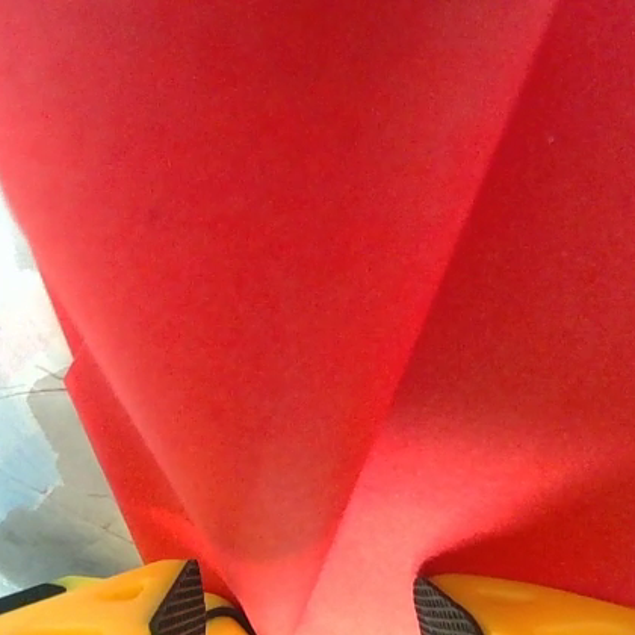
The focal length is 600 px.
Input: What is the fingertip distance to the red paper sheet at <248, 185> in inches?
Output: Around 2.5 inches.
